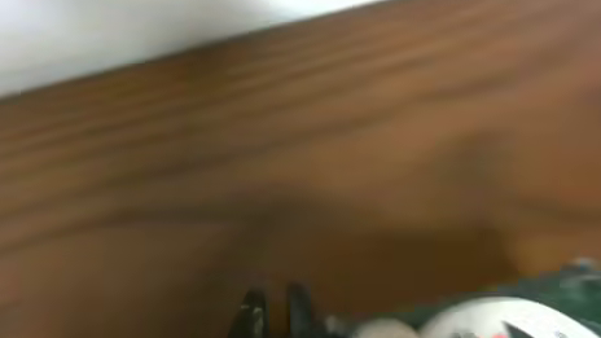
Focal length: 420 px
depth of the point at (117,149)
(Unit: m) Round it.
0.12
If you measured straight from the point at (389,11) to the point at (378,299) with a ruler, what would you get in m? Round it.
0.11
Can you tell how far the point at (332,302) is from the camera in m? Round it.
0.11
Please tell me the depth of the point at (389,11) as seen from the camera. (Unit: m) Round it.
0.16
Can you tell how far the point at (378,299) is from the camera in m? Round it.
0.11
Distance of the point at (505,127) from the lens in m? Round it.
0.14
Compare the depth of the point at (40,196) and the point at (420,178); which is closer to the camera?
point at (40,196)
